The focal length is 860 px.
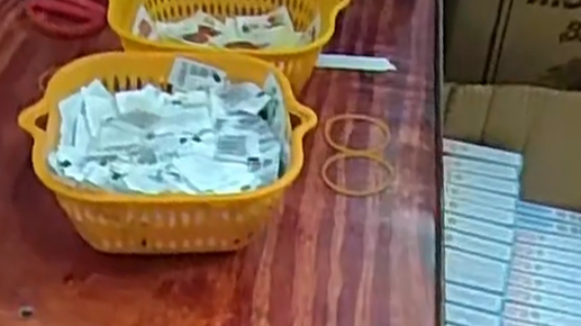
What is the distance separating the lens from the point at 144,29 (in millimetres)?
613

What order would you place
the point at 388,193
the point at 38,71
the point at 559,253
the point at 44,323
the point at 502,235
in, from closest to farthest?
the point at 44,323
the point at 388,193
the point at 38,71
the point at 502,235
the point at 559,253

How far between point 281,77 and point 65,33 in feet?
0.67

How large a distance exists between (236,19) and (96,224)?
0.26 metres

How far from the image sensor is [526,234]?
2.704 feet

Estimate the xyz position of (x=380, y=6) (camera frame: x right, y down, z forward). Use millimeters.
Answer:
(74, -129, 699)

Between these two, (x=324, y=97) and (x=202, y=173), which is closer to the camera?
(x=202, y=173)

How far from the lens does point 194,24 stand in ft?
2.10

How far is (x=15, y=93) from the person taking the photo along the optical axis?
1.848 feet

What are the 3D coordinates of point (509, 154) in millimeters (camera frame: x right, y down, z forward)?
(213, -8, 826)

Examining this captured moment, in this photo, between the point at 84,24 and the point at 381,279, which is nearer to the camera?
the point at 381,279

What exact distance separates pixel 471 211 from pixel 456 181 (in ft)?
0.13

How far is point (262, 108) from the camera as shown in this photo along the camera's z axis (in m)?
0.50

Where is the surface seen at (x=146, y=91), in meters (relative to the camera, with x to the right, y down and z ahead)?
(-0.086, -0.043, 0.517)

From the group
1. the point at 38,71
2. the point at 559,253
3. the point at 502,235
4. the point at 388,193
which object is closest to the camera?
the point at 388,193

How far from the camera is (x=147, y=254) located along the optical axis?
17.96 inches

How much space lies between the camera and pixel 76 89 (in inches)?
20.02

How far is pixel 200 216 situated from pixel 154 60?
13.1 cm

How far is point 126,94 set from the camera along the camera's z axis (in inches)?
20.12

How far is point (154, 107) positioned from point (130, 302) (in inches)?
4.80

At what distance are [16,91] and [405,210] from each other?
26.3 cm

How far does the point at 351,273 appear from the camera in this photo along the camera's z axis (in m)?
0.46

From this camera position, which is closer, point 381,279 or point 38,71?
point 381,279
